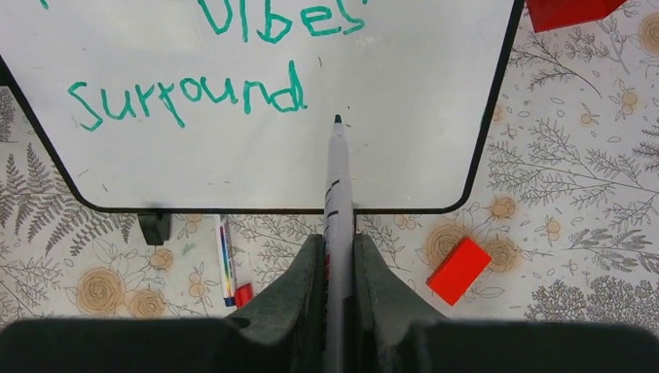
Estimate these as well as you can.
Q: Pixel x=479, y=100 from pixel x=527, y=187, distance? (Unit: metres)
A: 0.131 meters.
Q: Compute the depth of pixel x=226, y=130 in camera coordinates. (Unit: metres)
A: 0.278 meters.
Q: camera to pixel x=527, y=187 distance pls
(Unit: metres)
A: 0.348 meters.
Q: please estimate depth for pixel x=531, y=248
(Unit: metres)
A: 0.343 meters.
Q: From where this photo was taken, how far away is pixel x=118, y=53? (Unit: metres)
A: 0.244 meters.
Q: which is deeper pixel x=40, y=240 or pixel x=53, y=128
A: Pixel x=40, y=240.
